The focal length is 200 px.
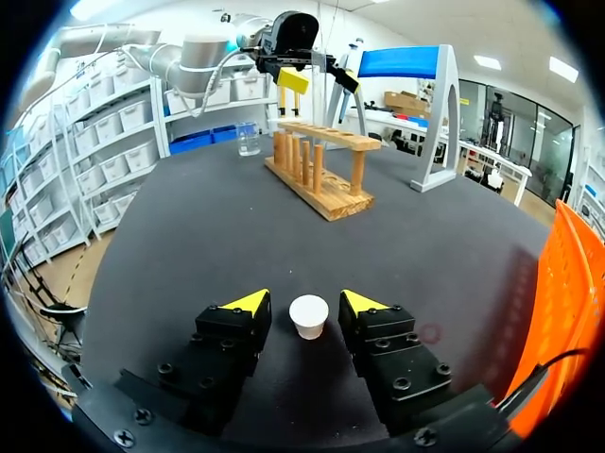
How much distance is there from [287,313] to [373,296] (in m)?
0.06

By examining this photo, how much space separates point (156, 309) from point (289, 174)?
25.6cm

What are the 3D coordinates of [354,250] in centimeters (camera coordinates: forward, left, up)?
(17.9, -4.4, -2.8)

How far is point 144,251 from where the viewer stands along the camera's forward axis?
0.18 metres

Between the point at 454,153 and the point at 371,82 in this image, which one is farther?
the point at 371,82

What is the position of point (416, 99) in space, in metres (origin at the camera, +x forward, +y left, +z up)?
(2.809, -2.052, 2.265)

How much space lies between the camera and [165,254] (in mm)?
174

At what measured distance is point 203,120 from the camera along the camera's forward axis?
1.88 meters

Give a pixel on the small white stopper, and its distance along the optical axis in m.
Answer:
(308, 316), 0.098 m

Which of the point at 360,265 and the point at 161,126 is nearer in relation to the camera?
the point at 360,265

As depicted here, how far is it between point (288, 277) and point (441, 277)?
134 mm

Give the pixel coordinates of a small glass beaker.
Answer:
(248, 143)

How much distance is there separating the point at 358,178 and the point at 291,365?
0.20m

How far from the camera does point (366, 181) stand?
0.31 metres

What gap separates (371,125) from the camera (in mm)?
2849

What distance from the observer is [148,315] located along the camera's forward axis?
0.366 ft

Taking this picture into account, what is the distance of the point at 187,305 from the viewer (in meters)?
0.13

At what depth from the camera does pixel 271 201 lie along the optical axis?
0.26m

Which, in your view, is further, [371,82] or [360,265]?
[371,82]
